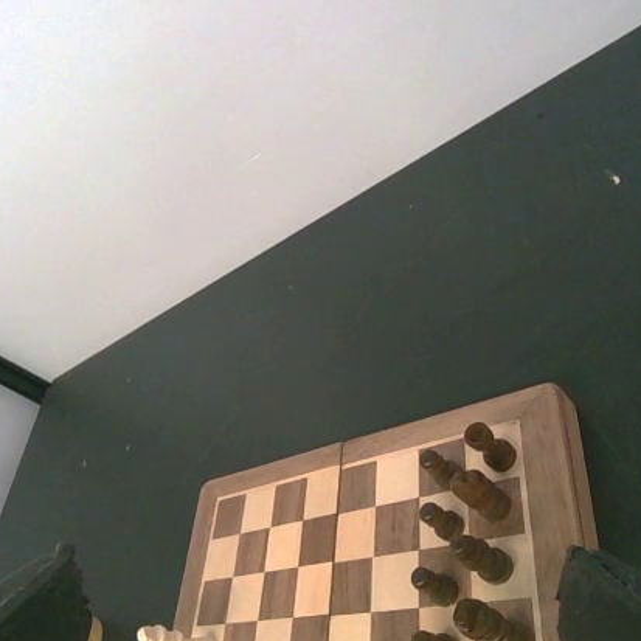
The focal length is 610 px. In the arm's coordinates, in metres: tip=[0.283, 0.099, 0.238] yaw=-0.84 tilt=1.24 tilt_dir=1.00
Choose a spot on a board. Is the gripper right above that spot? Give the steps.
Board: at (308, 542)
Spot straight below the gripper: below the picture
Error right in the picture ≈ -0.171 m
Error up in the picture ≈ 0.128 m
Picture right, in the arm's axes = (cos(yaw), sin(yaw)) = (cos(-0.84), sin(-0.84)) = (0.667, -0.745)
Picture up, in the arm's axes = (-sin(yaw), cos(yaw)) = (0.745, 0.667)
Move = error right * picture right + error up * picture up = -0.171 * (0.667, -0.745) + 0.128 * (0.745, 0.667) = (-0.019, 0.213) m
Target = tip + move = (0.283, 0.099) + (-0.019, 0.213) = (0.264, 0.312) m
Length of the move = sqrt((-0.019)^2 + 0.213^2) = 0.214 m
Lined up (within 0.02 m)? 0.214 >= 0.02, so no
